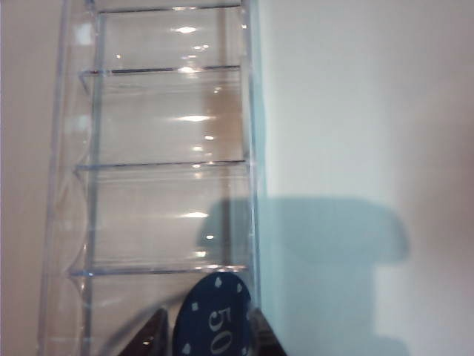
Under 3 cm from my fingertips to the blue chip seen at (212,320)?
Yep
